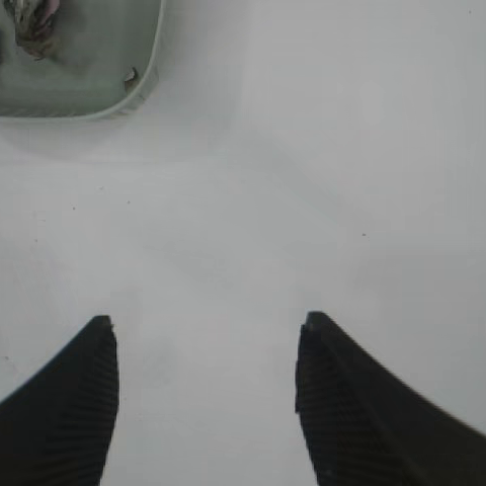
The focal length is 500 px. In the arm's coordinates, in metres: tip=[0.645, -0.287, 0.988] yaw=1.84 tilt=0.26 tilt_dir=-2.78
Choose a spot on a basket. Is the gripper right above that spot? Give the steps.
Basket: pixel (109, 37)
Going straight down, the gripper lands at: (207, 213)
Offset right in the picture ≈ -0.059 m
Offset up in the picture ≈ 0.106 m
Picture right, in the arm's axes = (cos(yaw), sin(yaw)) = (cos(1.84), sin(1.84)) = (-0.266, 0.964)
Picture up, in the arm's axes = (-sin(yaw), cos(yaw)) = (-0.964, -0.266)
Move = offset right × picture right + offset up × picture up = -0.059 × (-0.266, 0.964) + 0.106 × (-0.964, -0.266) = (-0.086, -0.085) m
New position = tip + move = (0.645, -0.287) + (-0.086, -0.085) = (0.559, -0.372) m
Distance to move = √((-0.086)² + (-0.085)²) = 0.121 m
Lined up (within 0.02 m)? 0.121 ≥ 0.02, so no
